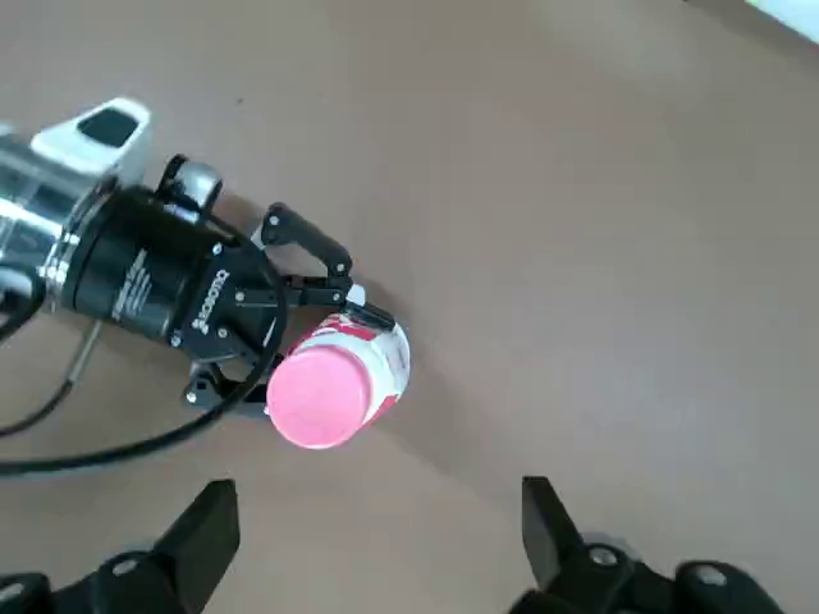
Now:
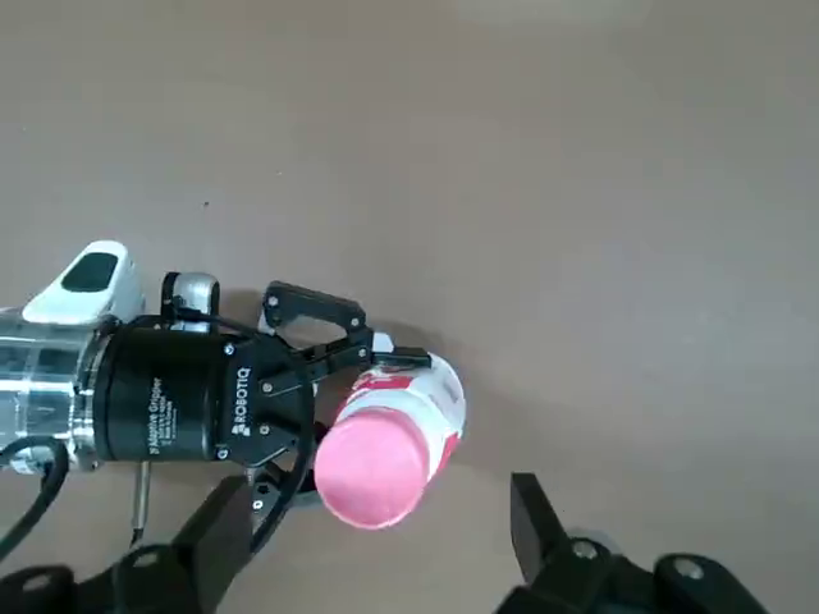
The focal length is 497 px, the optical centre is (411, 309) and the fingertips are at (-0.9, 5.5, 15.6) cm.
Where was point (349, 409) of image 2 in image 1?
[315, 341]
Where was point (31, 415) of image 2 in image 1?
[13, 241]
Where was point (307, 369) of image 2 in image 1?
[284, 292]
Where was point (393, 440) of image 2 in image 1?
[346, 380]
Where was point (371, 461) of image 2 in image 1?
[321, 391]
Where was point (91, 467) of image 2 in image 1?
[48, 308]
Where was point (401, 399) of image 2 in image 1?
[362, 349]
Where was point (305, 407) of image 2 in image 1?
[263, 326]
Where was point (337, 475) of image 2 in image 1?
[287, 392]
